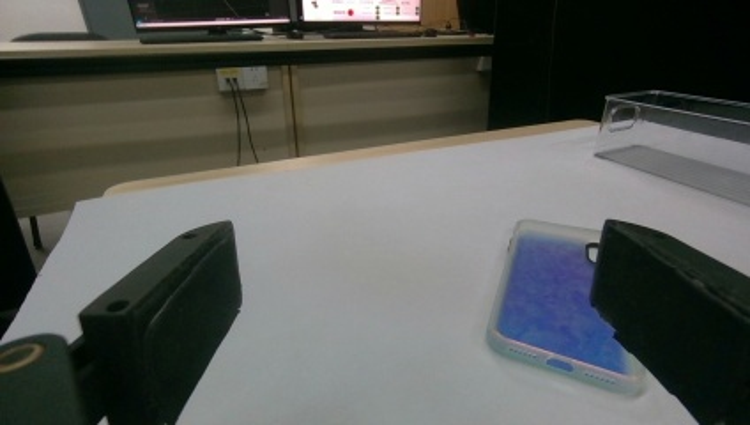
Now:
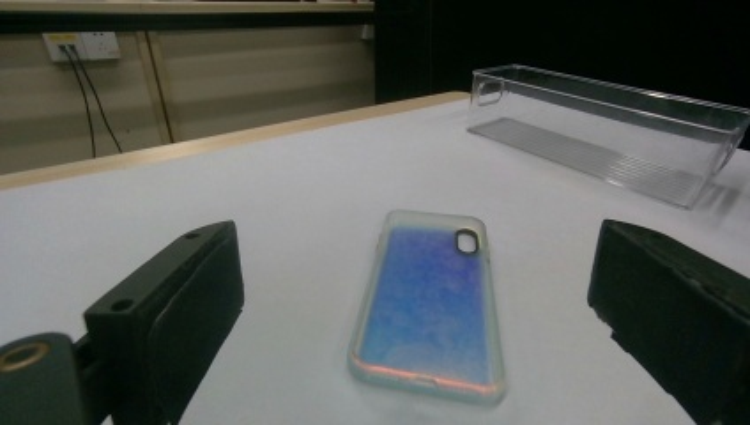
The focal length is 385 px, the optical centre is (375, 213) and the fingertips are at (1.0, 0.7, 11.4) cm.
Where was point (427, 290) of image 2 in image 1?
[559, 291]
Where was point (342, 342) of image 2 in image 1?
[479, 322]
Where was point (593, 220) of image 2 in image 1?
[739, 244]
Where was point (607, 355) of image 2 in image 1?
out of view
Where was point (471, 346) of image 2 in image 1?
[606, 343]
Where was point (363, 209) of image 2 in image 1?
[486, 219]
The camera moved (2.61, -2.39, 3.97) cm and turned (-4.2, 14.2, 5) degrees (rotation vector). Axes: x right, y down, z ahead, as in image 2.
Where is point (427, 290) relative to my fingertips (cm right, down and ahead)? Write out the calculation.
In image 1: (559, 291)
Lens distortion: small
With the camera's turn undone = (559, 291) rotated by (4.2, -14.2, -5) degrees = (455, 246)
Parallax in y = 246 - 290 = -44 px
Pixels from centre = 246 - 213 = 33 px
Depth = (focal length × move down - pixels from centre × move ahead) / parallax = (385 × (-2.39) - 33 × 3.97) / (-44) = (-920.15 - 131.01) / (-44) = -1051.16 / (-44) = 23.9 cm
Right of the camera = (x - centre x) × depth / focal length = (427 - 375) × 23.9 / 385 = 3.2 cm
Down from the camera = (y - centre y) × depth / focal length = (290 - 213) × 23.9 / 385 = 4.8 cm
Offset = (right, down, depth) - fingertips = (3.2, 4.8, 23.9) - (1.0, 0.7, 11.4) = (2.2, 4.1, 12.5) cm
Between the fingers? no
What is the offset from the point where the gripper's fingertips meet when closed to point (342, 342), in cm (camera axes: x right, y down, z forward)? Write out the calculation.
In image 1: (479, 322)
Lens distortion: small
With the camera's turn undone = (479, 322) rotated by (4.2, -14.2, -5) degrees = (388, 284)
Parallax in y = 284 - 342 = -58 px
Pixels from centre = 284 - 213 = 71 px
Depth = (focal length × move down - pixels from centre × move ahead) / parallax = (385 × (-2.39) - 71 × 3.97) / (-58) = (-920.15 - 281.87) / (-58) = -1202.02 / (-58) = 20.7 cm
Right of the camera = (x - centre x) × depth / focal length = (342 - 375) × 20.7 / 385 = -1.8 cm
Down from the camera = (y - centre y) × depth / focal length = (342 - 213) × 20.7 / 385 = 6.9 cm
Offset = (right, down, depth) - fingertips = (-1.8, 6.9, 20.7) - (1.0, 0.7, 11.4) = (-2.8, 6.2, 9.3) cm
Between the fingers? no
